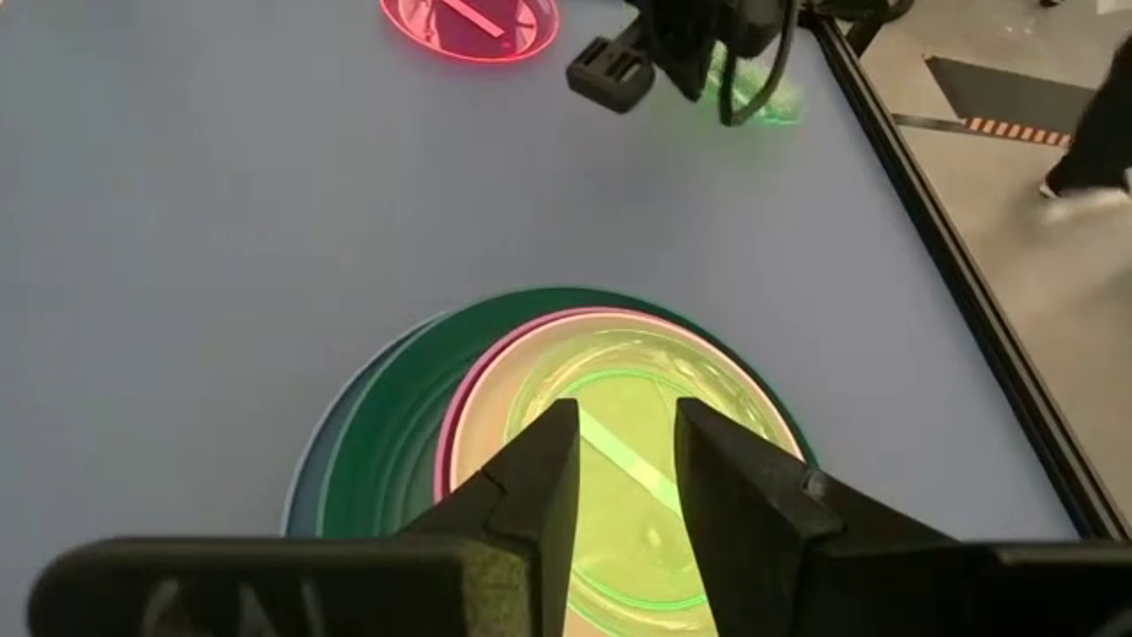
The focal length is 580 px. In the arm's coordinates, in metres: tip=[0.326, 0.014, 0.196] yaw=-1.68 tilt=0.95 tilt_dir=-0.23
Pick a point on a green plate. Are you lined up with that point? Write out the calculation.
Green plate: at (379, 483)
Where the gripper would land if lowered vertically: (517, 587)
Error right in the picture ≈ -0.066 m
Error up in the picture ≈ 0.036 m
Picture right, in the arm's axes = (cos(yaw), sin(yaw)) = (cos(-1.68), sin(-1.68)) = (-0.109, -0.994)
Picture up, in the arm's axes = (-sin(yaw), cos(yaw)) = (0.994, -0.109)
Move = error right × picture right + error up × picture up = -0.066 × (-0.109, -0.994) + 0.036 × (0.994, -0.109) = (0.043, 0.062) m
Target = tip + move = (0.326, 0.014) + (0.043, 0.062) = (0.369, 0.076) m
Distance to move = √(0.043² + 0.062²) = 0.075 m
Lined up (within 0.02 m)? 0.075 ≥ 0.02, so no
